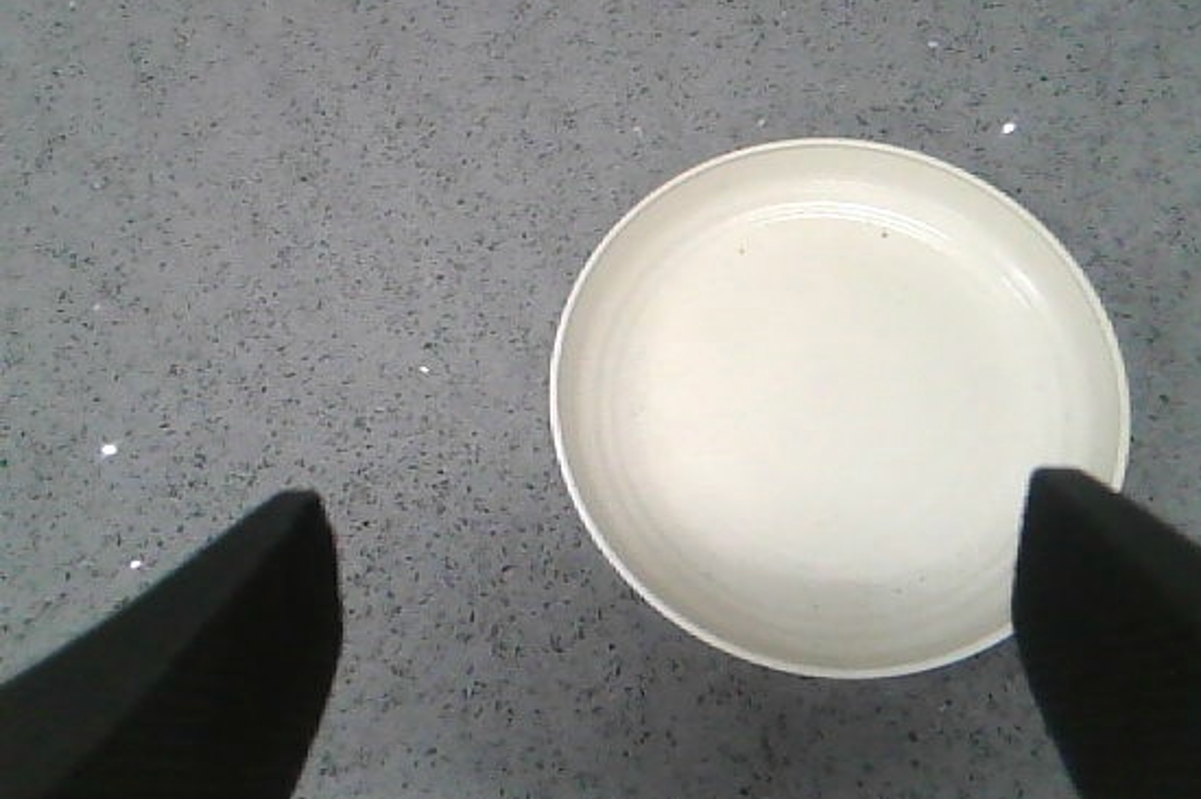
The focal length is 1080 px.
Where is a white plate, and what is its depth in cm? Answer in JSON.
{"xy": [826, 348], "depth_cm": 39.1}
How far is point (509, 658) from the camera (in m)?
0.358
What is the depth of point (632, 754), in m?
0.342
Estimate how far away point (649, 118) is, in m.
0.454
